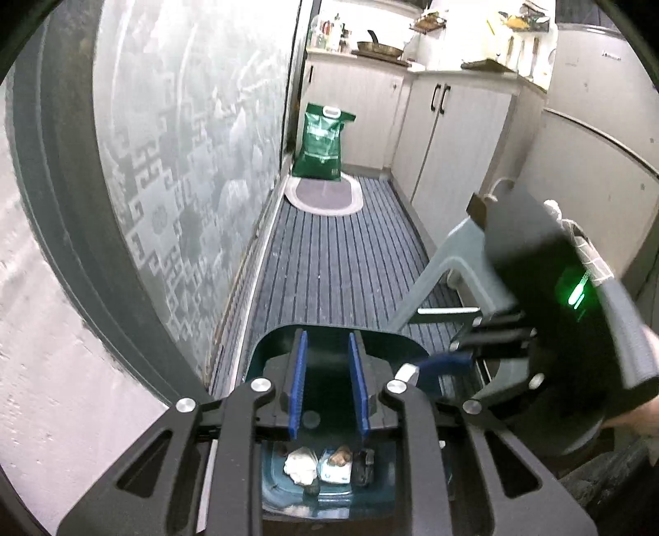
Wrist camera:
**Can you tell how far the brown scrap located at (340,455) is from the camera?**
The z-distance from the camera to the brown scrap located at (340,455) is 383 millimetres.

**Can you tell how far the green bag located at (323,142) is from the camera?**
The z-distance from the camera to the green bag located at (323,142) is 1214 millimetres.

**Can you tell how far the spot at (158,378) is from the camera?**
The z-distance from the camera to the spot at (158,378) is 181 millimetres.

**Can you tell how far the striped dark mat located at (338,256) is from the camera?**
The z-distance from the camera to the striped dark mat located at (338,256) is 868 millimetres.

**Can you tell how far the spot at (442,260) is from the camera?**
The z-distance from the camera to the spot at (442,260) is 332 millimetres.

